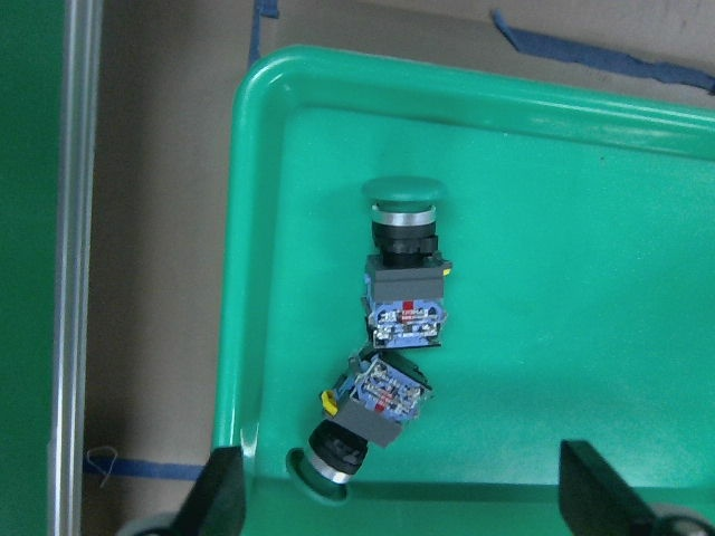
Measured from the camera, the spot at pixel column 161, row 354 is 10.2 in away.
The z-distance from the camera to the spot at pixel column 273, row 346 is 10.4 in.
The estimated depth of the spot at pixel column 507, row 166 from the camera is 9.9 in.
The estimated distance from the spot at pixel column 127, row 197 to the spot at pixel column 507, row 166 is 7.1 in.
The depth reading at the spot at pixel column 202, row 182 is 9.5 in.
